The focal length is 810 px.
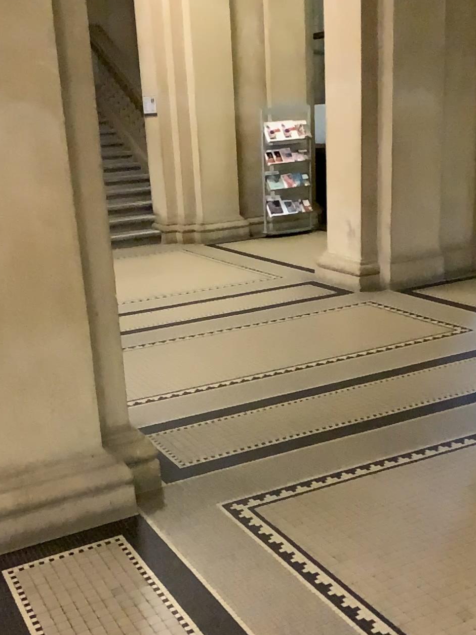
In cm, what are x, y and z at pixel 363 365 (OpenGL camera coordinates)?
(77, -30, -499)

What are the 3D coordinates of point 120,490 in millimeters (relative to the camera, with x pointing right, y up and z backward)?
(-484, -711, -3263)

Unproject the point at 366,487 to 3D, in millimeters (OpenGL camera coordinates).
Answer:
(556, -732, -3457)

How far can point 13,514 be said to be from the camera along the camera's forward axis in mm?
3100

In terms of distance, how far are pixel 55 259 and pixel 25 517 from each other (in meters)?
1.02

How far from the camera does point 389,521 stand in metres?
3.15

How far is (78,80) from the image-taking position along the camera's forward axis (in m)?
3.04

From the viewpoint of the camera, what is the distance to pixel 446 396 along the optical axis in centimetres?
446

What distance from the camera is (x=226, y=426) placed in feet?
13.7

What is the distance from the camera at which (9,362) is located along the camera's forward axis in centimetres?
307

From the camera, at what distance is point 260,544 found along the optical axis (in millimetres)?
3033

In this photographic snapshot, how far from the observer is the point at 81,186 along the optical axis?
3055 mm

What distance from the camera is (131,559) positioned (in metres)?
2.98
